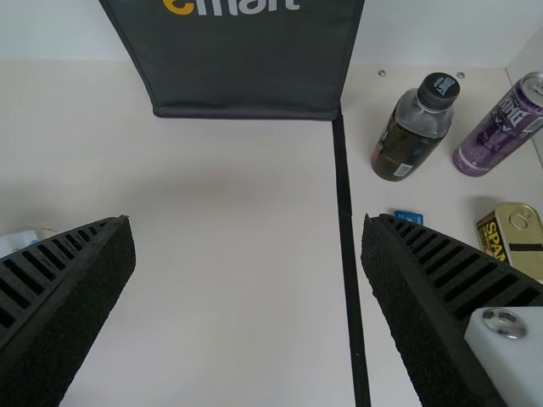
**how about pixel (333, 80), is it farther than 20 centimeters from the camera
Reply YES or NO.**
YES

**Looking at this photo, what's the depth of pixel (215, 277)? Use cm. A rough figure will do.**
43 centimeters

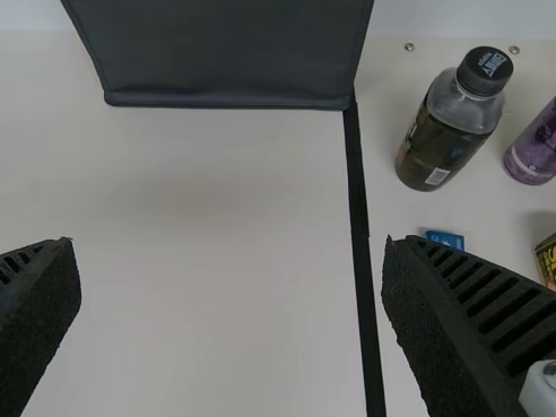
**how about pixel (28, 235), is it farther than 20 centimeters from the camera
Reply YES or NO.**
YES

**Looking at this photo, what's the depth of pixel (398, 101)? Use cm. A rough figure will do.**
56 centimeters

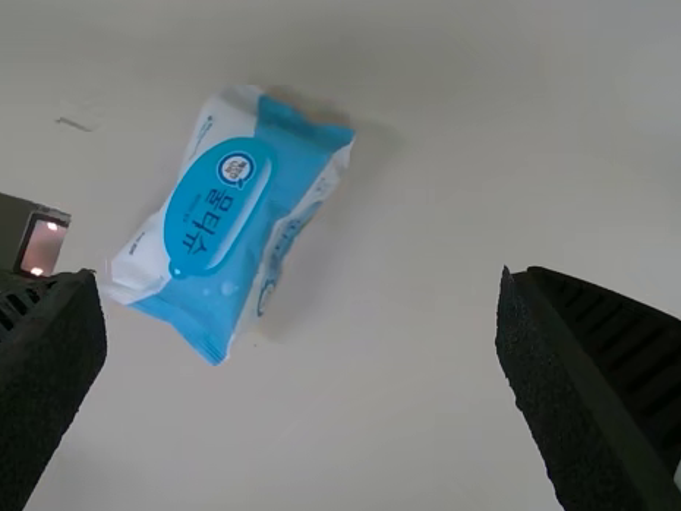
**how about pixel (365, 210), is it farther than 80 centimeters from the camera
Reply YES or NO.**
NO

**Looking at this photo, what's the depth of pixel (183, 75)? Use cm. A rough figure will do.**
37 centimeters

